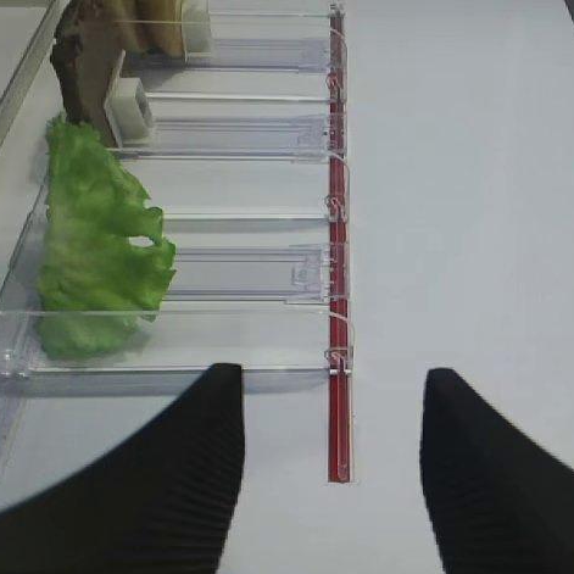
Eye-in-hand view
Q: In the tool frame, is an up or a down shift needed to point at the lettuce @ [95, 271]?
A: down
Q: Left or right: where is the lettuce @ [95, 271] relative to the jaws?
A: left
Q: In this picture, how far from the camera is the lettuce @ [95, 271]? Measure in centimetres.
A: approx. 28.9 cm
